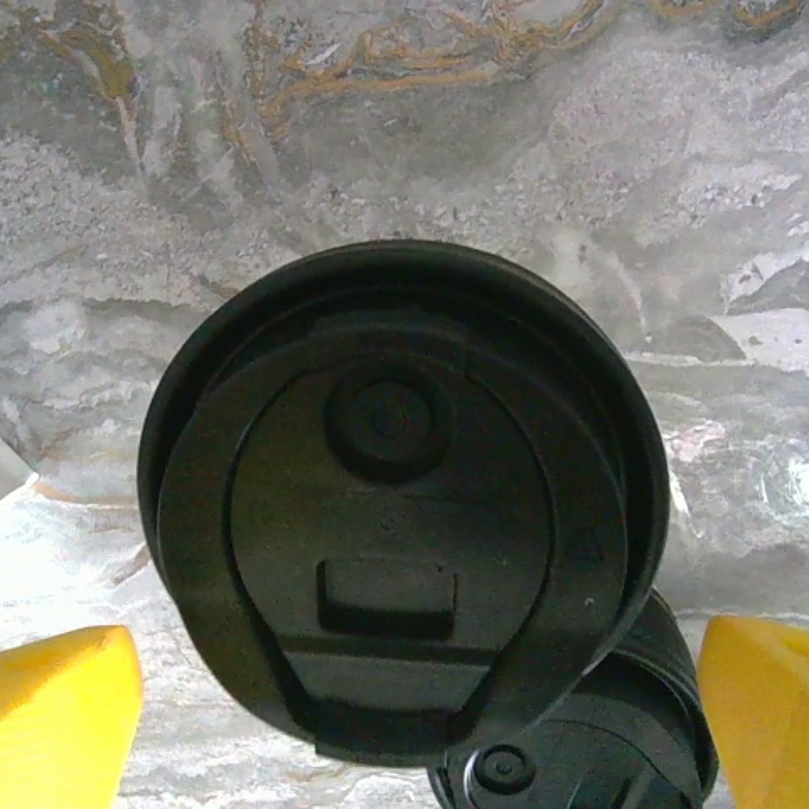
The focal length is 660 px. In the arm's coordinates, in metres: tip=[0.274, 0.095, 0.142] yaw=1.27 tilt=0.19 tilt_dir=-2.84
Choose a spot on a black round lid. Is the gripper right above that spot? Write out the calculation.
Black round lid: at (403, 506)
Where the gripper would land: (427, 612)
Offset right in the picture ≈ -0.003 m
Offset up in the picture ≈ 0.019 m
Picture right, in the arm's axes = (cos(yaw), sin(yaw)) = (cos(1.27), sin(1.27)) = (0.296, 0.955)
Picture up, in the arm's axes = (-sin(yaw), cos(yaw)) = (-0.955, 0.296)
Move = offset right × picture right + offset up × picture up = -0.003 × (0.296, 0.955) + 0.019 × (-0.955, 0.296) = (-0.019, 0.003) m
Target = tip + move = (0.274, 0.095) + (-0.019, 0.003) = (0.255, 0.098) m
Length of the move = √((-0.019)² + 0.003²) = 0.019 m
Lined up (within 0.02 m)? 0.019 < 0.02, so yes
